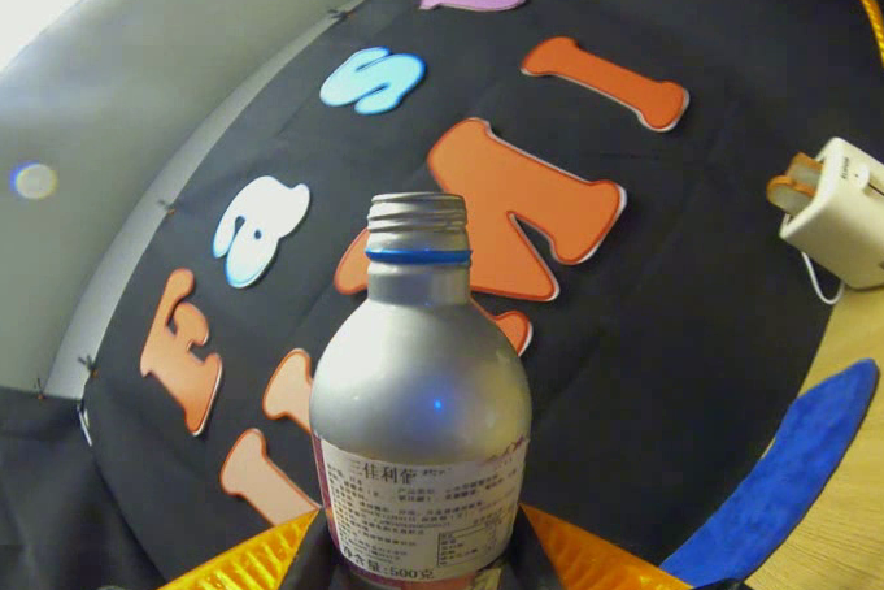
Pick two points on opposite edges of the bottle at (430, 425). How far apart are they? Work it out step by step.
True size ≈ 5.4 cm
Edges: (312, 425), (528, 425)
Size in the image = 528 − 312 = 216 px
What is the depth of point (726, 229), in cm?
40.5
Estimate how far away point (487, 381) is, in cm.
9.3
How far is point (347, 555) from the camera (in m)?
0.107
